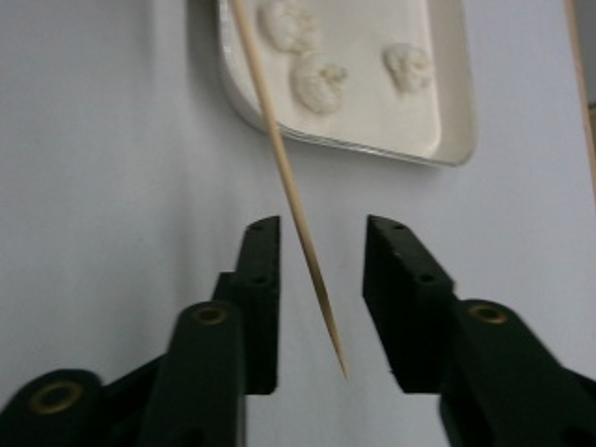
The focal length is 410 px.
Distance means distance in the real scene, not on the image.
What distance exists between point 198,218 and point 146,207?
0.02 meters

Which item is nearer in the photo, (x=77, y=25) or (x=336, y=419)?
(x=77, y=25)

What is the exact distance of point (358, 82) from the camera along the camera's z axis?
19.1 centimetres

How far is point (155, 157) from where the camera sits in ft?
0.42

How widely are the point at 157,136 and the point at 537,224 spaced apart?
0.27m

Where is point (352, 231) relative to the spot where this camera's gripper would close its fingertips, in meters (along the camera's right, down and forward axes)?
(0.017, -0.003, 0.066)

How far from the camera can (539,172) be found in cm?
30.5

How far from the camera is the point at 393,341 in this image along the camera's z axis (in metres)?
0.09

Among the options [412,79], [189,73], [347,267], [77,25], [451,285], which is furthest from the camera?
[412,79]

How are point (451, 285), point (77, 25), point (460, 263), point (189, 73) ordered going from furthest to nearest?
point (460, 263) → point (189, 73) → point (77, 25) → point (451, 285)

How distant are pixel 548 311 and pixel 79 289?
0.29 metres

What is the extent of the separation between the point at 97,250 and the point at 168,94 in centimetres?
5.7

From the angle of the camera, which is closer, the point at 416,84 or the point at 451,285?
the point at 451,285

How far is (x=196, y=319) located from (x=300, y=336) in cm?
9.2

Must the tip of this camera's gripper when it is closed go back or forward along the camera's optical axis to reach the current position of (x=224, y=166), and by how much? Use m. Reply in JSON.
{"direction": "forward", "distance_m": 0.031}

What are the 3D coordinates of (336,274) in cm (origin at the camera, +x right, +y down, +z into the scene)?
(1.6, 2.1, 16.9)

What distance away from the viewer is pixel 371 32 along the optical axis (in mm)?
203

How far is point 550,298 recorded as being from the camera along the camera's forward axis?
28.7 centimetres

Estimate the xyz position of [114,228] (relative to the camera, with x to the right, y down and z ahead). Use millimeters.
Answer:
(-54, 1, 118)

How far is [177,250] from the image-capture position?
129 millimetres

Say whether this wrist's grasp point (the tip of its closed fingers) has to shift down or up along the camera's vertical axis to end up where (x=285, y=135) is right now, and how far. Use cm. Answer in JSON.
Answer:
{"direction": "up", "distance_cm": 3.7}

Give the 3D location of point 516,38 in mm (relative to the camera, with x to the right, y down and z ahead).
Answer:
(170, -144, 316)

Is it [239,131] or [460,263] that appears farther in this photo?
[460,263]

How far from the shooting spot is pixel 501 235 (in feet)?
0.84

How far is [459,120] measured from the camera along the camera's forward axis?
22.1 centimetres

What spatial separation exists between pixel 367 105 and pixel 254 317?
145 mm

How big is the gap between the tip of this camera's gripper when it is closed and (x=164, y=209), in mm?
53
